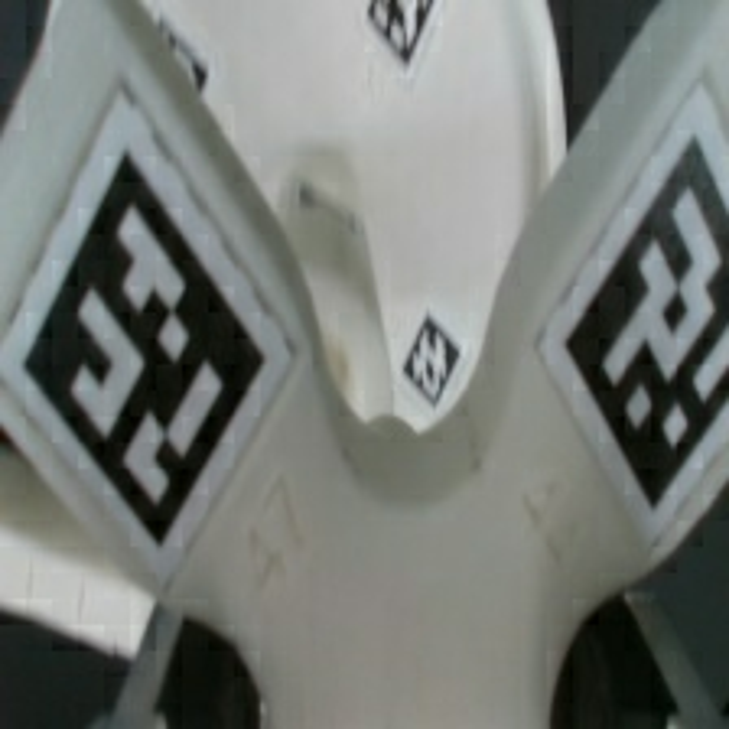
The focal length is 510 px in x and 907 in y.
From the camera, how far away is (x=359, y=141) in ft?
0.69

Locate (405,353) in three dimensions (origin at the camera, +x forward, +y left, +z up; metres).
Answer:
(0.235, -0.016, 0.001)

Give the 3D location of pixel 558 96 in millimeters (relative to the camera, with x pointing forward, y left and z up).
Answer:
(208, -76, 60)

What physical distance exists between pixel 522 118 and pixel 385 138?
2.26 inches

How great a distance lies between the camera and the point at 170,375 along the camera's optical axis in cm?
6.2

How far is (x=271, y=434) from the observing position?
66mm

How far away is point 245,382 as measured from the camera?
6.3 cm

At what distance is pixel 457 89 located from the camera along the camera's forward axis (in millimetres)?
210

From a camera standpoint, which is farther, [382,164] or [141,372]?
[382,164]

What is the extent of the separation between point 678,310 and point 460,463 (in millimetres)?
29

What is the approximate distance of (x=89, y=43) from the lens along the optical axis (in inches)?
2.09

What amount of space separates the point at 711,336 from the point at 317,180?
0.17 meters

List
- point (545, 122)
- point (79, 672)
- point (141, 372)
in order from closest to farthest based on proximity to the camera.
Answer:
point (141, 372)
point (545, 122)
point (79, 672)

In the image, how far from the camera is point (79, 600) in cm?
22.1

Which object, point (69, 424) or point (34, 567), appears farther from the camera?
point (34, 567)

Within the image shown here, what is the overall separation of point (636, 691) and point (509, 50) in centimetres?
16.7

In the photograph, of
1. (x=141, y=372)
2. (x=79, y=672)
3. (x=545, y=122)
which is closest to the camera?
(x=141, y=372)

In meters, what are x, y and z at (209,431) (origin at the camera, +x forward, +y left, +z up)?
(0.064, 0.020, -0.005)

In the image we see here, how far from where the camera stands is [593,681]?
0.241 ft

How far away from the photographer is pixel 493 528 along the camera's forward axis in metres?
0.07

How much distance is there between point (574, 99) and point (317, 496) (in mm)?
187

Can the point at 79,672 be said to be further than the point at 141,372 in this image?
Yes

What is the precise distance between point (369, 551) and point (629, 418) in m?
0.04
